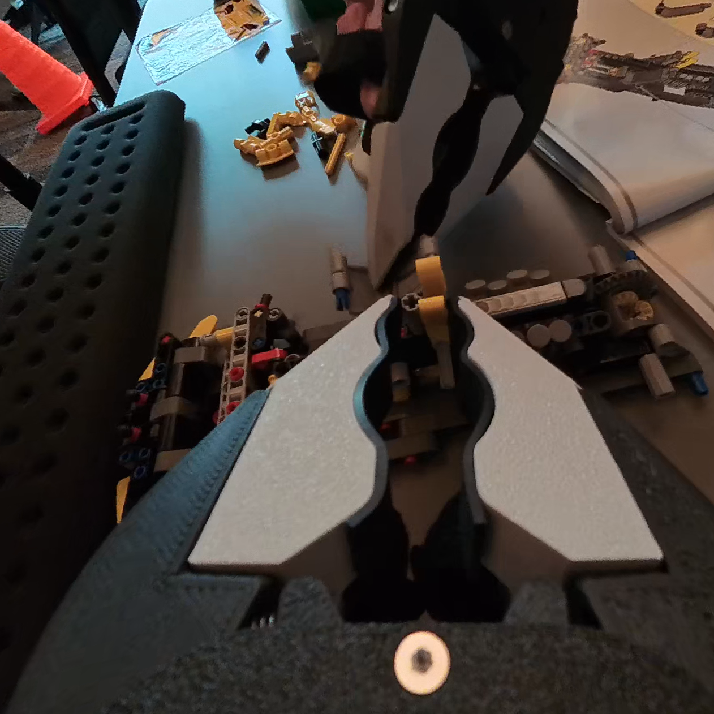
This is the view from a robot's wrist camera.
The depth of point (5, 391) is 25 cm.
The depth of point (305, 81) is 38 cm.
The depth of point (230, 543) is 7 cm.
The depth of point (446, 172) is 19 cm.
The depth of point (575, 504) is 7 cm.
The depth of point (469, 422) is 17 cm.
